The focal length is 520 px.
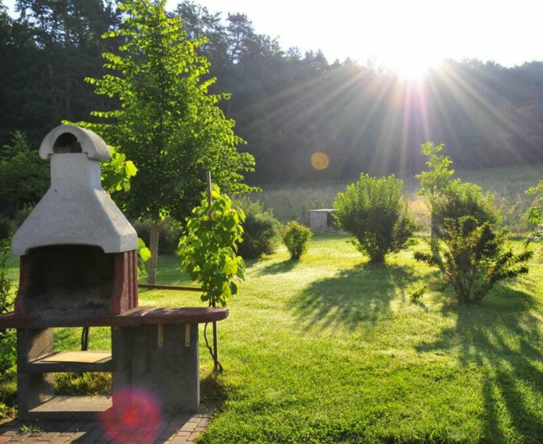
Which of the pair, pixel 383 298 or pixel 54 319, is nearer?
pixel 54 319

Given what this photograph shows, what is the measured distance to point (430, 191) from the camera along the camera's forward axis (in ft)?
60.5

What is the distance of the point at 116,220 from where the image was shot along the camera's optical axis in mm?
4645

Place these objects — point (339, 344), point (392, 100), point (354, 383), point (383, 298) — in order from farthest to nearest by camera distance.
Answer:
point (392, 100)
point (383, 298)
point (339, 344)
point (354, 383)

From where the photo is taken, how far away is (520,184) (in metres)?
33.8

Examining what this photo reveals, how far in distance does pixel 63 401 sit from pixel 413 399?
135 inches

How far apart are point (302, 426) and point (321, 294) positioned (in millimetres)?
6100

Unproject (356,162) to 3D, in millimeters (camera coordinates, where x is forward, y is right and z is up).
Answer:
(58906, 9732, 6737)

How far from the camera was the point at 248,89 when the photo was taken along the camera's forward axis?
54.1 metres

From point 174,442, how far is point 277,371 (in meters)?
1.83

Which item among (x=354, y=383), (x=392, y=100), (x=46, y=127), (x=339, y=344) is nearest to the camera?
(x=354, y=383)

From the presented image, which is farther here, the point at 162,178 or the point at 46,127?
the point at 46,127

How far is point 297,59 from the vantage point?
6300 centimetres

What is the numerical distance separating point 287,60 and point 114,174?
58208 mm

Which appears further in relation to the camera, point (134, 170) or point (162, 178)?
point (162, 178)

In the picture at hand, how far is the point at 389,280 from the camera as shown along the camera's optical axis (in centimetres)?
1211

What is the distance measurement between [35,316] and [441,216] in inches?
487

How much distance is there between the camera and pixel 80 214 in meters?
4.48

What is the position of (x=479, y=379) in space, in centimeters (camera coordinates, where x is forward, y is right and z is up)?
(546, 220, -167)

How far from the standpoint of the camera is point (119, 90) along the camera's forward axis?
37.5 ft

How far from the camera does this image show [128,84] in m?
11.4

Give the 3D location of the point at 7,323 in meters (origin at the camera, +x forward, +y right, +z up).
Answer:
(4.44, -2.27, -0.87)

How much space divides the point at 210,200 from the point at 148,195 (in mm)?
5819
